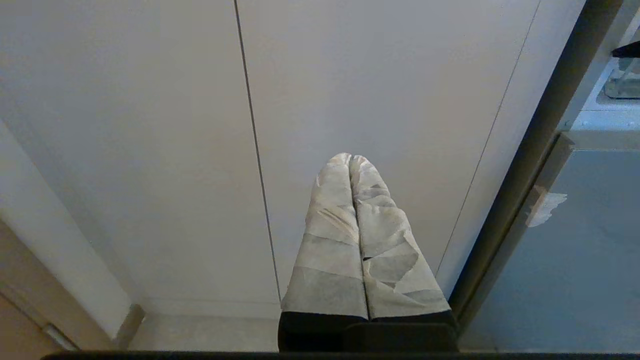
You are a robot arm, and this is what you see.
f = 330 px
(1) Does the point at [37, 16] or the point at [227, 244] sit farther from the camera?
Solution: the point at [227, 244]
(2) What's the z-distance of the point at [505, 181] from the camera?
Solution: 31.4 inches
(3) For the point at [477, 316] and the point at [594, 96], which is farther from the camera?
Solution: the point at [477, 316]
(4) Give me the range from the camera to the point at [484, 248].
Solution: 35.4 inches
